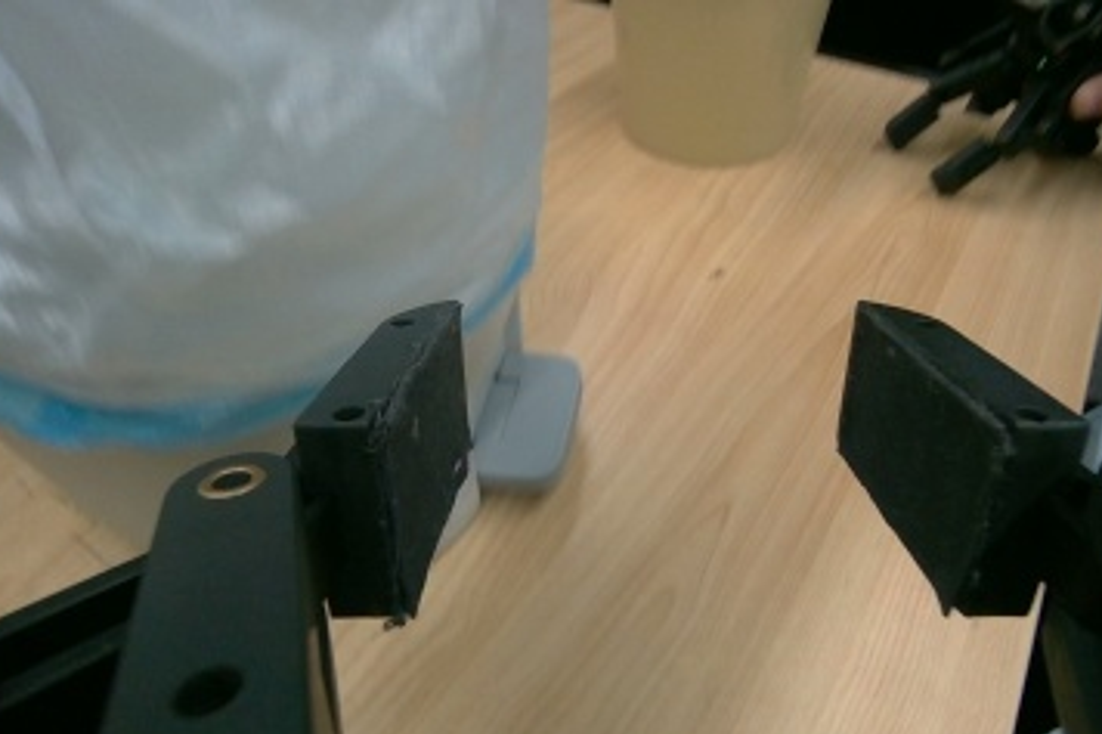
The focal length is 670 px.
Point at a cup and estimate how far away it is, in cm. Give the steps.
Location: (713, 54)
Edges: (620, 82), (803, 82)
Span in the image = 803 - 620 = 183 px
Physical span ≈ 12.8 cm
Depth = focal length * physical span / span in the image = 670 * 12.8 / 183 = 46.9 cm
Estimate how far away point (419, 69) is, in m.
0.127
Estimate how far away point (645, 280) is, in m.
0.398
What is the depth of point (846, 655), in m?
0.251
